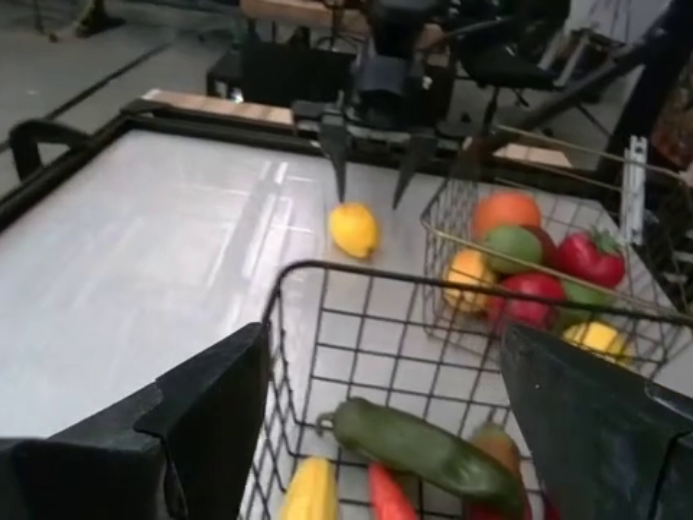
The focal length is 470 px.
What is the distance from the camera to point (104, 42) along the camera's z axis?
3699 mm

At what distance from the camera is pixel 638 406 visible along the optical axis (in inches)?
2.59

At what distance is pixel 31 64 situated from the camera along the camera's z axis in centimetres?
311.8

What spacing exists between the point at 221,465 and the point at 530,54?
3160 millimetres

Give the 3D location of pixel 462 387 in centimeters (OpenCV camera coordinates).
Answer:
(9.7, 10.6, 38.8)

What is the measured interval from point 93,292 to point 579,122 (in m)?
3.92

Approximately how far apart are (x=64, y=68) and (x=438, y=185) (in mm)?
3409

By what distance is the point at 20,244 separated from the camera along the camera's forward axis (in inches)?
17.94

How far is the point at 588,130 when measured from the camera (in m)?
3.45

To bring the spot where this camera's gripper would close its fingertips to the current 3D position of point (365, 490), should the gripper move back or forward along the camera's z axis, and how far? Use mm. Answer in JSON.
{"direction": "forward", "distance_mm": 196}

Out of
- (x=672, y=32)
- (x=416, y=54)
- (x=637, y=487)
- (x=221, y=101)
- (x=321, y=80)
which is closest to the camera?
(x=637, y=487)

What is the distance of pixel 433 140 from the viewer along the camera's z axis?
1.549 ft

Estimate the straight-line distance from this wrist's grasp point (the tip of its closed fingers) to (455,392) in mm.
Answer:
298

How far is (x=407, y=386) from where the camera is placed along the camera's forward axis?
382mm

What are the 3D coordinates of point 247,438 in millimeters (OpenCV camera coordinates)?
(-19, 34, 88)

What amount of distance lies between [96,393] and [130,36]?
4396 mm

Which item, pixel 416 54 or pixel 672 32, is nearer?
pixel 416 54

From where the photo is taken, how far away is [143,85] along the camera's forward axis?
10.107 ft

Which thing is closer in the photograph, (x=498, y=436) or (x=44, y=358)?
(x=498, y=436)

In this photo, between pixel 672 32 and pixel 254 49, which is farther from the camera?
pixel 254 49

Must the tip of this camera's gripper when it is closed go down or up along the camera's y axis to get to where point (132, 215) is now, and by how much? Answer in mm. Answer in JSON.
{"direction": "up", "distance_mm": 70}

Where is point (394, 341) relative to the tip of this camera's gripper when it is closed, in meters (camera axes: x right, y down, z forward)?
(0.034, 0.053, 0.311)

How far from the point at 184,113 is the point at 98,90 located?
8.678ft

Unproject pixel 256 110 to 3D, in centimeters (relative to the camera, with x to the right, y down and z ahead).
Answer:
(-15.4, -25.5, 79.8)

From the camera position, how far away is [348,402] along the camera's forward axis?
0.32 metres

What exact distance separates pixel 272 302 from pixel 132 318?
20.9cm

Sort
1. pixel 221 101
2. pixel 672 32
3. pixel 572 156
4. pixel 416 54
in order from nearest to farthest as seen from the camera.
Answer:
1. pixel 416 54
2. pixel 672 32
3. pixel 221 101
4. pixel 572 156
